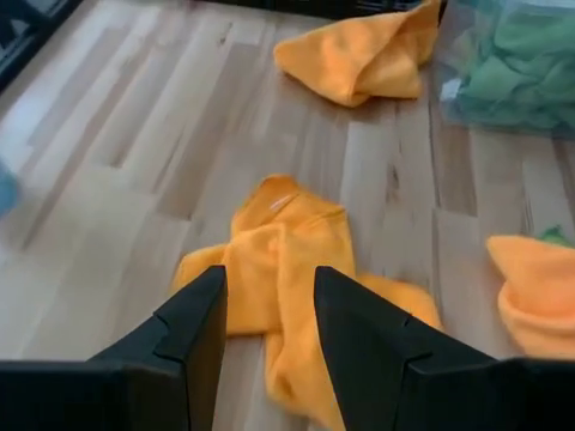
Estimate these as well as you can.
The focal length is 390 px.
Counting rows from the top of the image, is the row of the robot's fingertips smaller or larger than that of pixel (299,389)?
smaller

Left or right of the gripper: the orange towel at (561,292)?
right

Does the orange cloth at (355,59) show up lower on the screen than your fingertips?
no

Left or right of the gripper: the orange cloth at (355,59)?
right

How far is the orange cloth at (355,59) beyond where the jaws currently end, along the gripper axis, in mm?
381

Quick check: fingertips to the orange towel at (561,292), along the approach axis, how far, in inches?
5.9

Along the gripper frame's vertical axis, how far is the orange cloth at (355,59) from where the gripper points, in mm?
76 up

